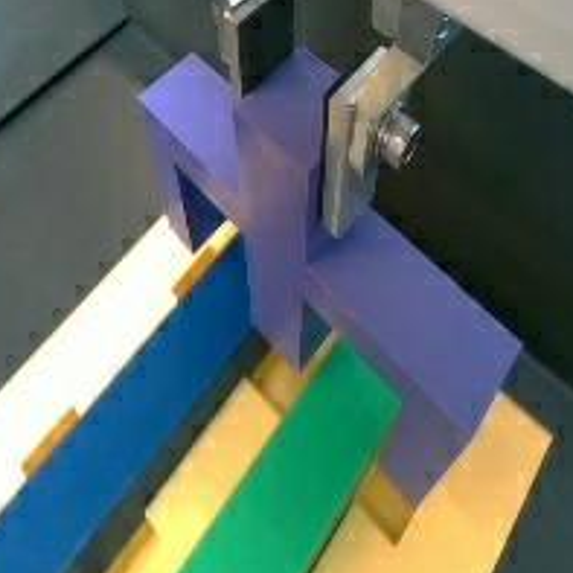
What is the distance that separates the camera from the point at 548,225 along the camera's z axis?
0.26 meters

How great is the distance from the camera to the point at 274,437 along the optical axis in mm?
193

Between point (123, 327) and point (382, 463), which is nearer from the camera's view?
point (382, 463)

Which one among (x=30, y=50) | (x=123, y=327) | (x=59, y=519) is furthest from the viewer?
(x=30, y=50)

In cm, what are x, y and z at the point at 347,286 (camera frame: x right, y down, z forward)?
(2.1, 0.0, 15.4)

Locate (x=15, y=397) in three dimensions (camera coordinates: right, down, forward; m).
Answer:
(-0.148, 0.045, 0.245)

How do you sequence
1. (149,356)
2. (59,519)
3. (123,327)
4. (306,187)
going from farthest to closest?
(123,327), (149,356), (59,519), (306,187)

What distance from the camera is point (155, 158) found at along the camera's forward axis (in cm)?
21.1

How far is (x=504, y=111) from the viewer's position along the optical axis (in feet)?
0.81

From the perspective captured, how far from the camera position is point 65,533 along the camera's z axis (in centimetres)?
19.0

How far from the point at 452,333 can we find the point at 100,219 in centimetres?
30.0

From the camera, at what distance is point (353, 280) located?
0.15 m

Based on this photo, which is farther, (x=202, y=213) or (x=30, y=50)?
(x=30, y=50)

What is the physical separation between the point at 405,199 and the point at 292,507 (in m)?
0.19

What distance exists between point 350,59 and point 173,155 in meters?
0.15

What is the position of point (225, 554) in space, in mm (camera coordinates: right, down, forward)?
(-24, 78, 179)

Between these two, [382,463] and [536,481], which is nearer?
[382,463]

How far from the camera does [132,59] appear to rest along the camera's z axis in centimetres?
44.0

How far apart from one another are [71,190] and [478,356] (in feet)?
1.13

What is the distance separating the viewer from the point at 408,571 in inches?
7.95

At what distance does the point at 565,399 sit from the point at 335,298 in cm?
20.9

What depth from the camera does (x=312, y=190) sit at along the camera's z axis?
0.14 m

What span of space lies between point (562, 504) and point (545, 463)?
17mm
